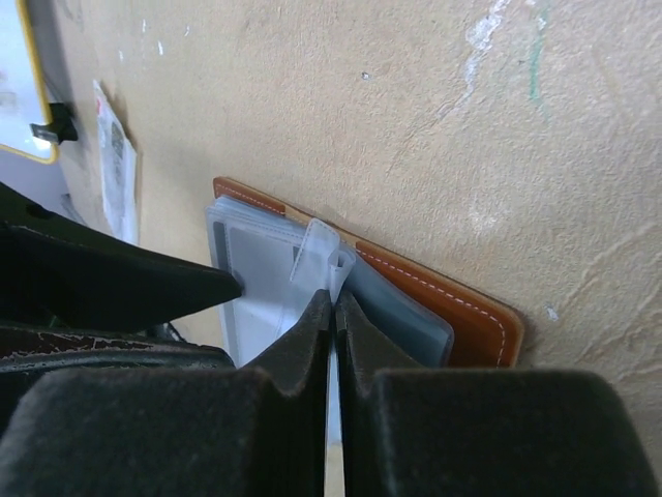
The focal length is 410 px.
the yellow-rimmed whiteboard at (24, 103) depth along approach from the jaw tips	28.4cm
the card holder at (488, 328) lateral offset from the jaws	4.0cm right
the yellow-rimmed whiteboard left-right relation to gripper	left
